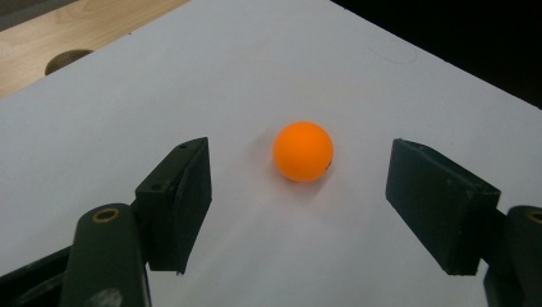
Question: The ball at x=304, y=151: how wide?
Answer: 0.04 meters.

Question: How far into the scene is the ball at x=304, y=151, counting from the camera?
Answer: 0.17 meters.

